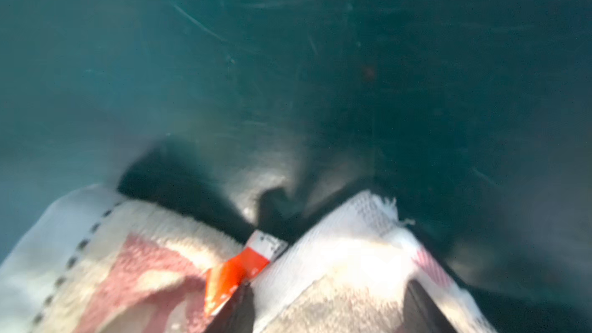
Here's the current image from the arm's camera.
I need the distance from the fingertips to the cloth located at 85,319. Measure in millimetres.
74 millimetres
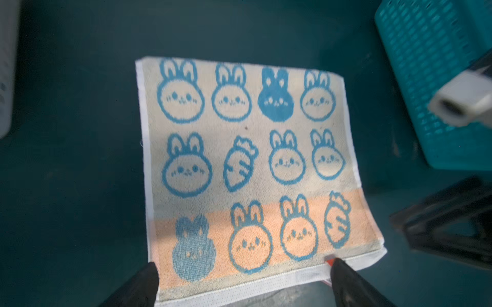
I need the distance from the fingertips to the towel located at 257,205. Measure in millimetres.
100 millimetres
